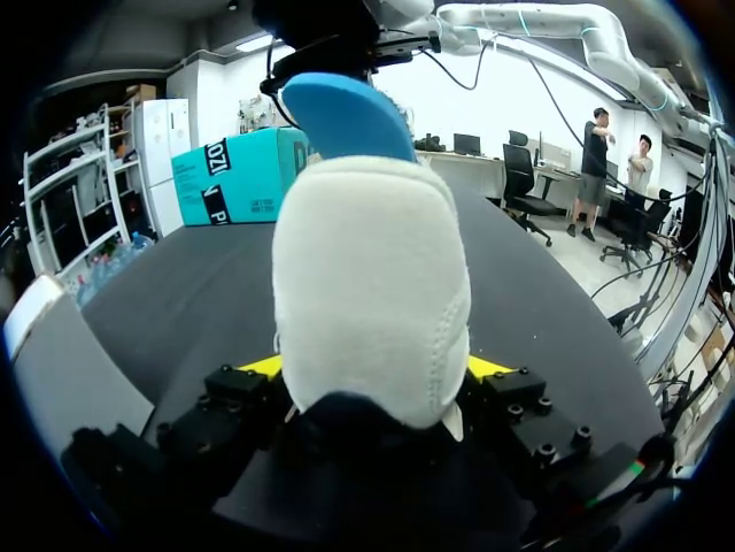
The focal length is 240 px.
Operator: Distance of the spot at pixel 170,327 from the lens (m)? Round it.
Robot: 0.16 m
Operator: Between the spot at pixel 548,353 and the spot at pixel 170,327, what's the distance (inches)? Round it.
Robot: 13 in
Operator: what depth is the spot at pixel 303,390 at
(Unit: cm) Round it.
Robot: 6 cm
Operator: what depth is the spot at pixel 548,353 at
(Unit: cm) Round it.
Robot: 14 cm
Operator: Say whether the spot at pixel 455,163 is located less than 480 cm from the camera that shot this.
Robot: yep
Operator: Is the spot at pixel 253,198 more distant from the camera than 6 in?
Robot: yep
